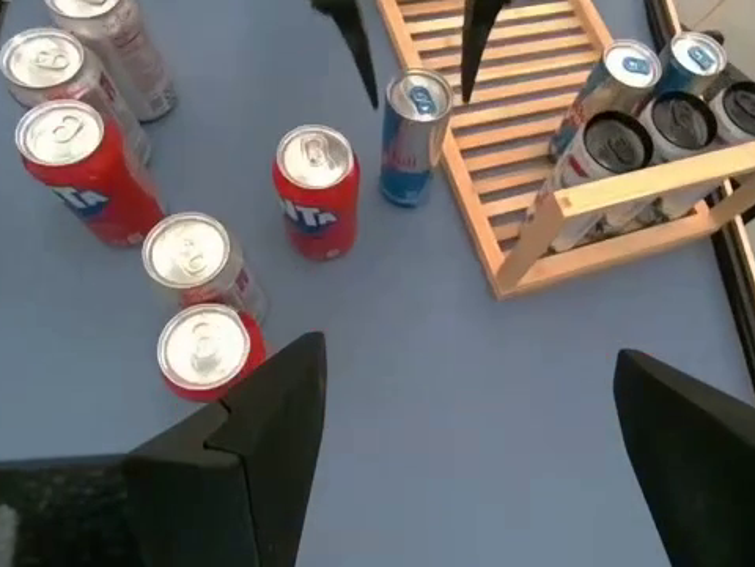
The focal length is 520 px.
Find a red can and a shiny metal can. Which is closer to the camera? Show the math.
Red can: pixel (315, 167), depth ≈ 36.8 cm
Shiny metal can: pixel (194, 254), depth ≈ 33.0 cm
Comparison: 33.0 < 36.8
Closer to the camera: shiny metal can
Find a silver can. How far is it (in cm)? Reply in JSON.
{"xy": [103, 22], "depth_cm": 39.0}
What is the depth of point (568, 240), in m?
0.464
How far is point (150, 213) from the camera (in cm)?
42.5
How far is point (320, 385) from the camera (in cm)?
8.8
